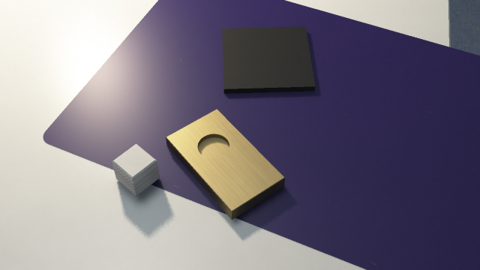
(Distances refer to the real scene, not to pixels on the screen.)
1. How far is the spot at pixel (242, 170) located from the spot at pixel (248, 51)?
around 6 in
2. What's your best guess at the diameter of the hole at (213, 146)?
around 1 in
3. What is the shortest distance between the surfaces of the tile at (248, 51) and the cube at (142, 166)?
around 4 in
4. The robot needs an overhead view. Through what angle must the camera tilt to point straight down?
around 40 deg
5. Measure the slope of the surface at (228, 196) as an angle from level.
around 0 deg
